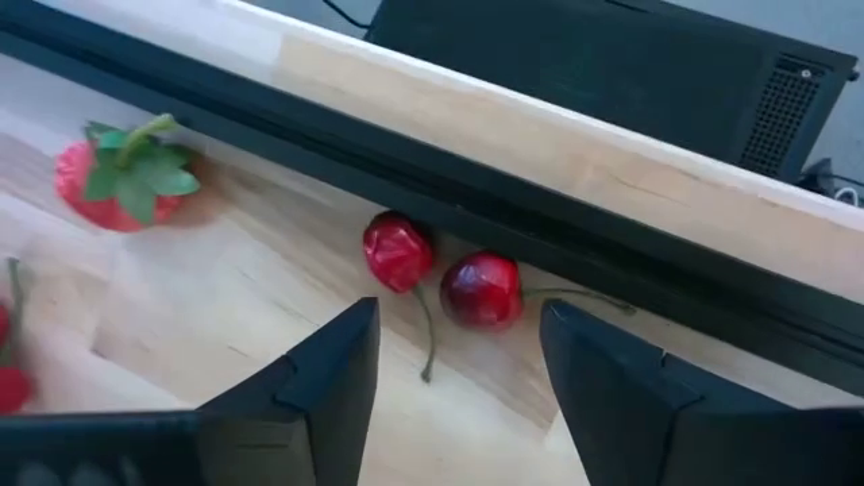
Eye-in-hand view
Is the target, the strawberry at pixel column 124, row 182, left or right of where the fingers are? left
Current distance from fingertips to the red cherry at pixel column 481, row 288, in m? 0.013 m
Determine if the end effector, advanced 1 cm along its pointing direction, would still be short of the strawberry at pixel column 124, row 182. yes
